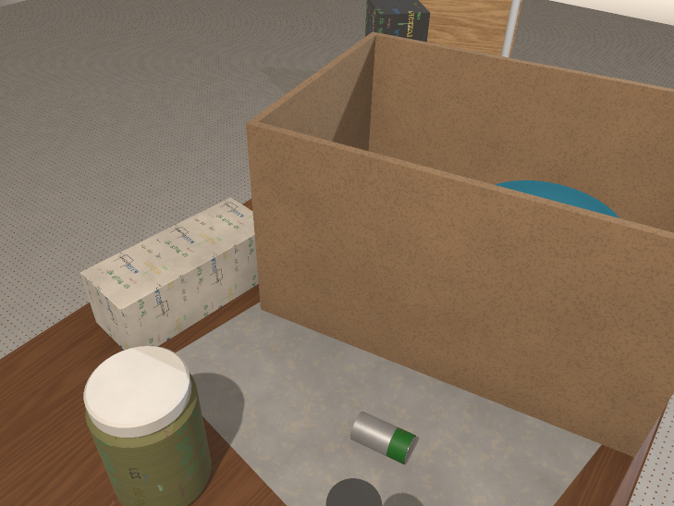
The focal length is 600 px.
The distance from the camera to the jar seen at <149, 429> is 397 mm.
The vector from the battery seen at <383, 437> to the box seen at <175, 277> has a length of 247 mm.
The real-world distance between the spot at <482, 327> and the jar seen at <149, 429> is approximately 280 mm.
